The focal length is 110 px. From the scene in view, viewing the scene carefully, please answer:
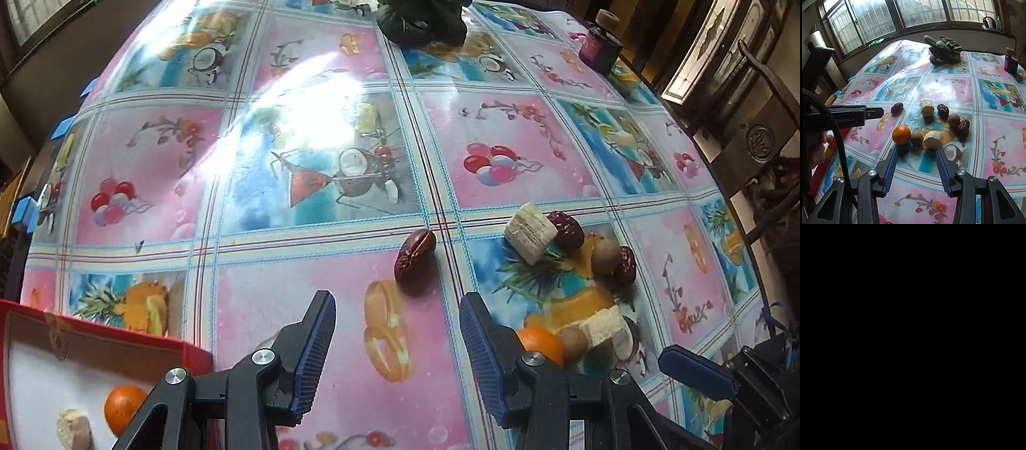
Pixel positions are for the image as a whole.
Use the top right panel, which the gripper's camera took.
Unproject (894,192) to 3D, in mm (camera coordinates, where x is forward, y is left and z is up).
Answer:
(128, 29, -116)

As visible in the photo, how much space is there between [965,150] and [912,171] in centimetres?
8.7

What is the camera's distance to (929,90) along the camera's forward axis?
0.27 meters

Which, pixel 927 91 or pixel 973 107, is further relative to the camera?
pixel 927 91

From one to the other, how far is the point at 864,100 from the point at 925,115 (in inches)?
9.09

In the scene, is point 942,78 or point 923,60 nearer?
point 942,78

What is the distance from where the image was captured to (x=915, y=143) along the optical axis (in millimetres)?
170

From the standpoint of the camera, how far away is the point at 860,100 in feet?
1.16

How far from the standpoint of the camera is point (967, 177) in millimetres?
63

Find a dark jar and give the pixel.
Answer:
(1010, 61)

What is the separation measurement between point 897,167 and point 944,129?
103 millimetres

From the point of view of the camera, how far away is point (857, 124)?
116 mm

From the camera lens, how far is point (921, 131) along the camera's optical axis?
196mm

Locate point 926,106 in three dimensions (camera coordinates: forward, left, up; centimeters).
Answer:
(20.1, -2.3, 1.0)

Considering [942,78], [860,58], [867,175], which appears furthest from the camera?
[860,58]

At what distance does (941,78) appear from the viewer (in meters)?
0.31

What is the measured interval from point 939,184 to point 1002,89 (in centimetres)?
27.1

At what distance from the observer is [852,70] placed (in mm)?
1647
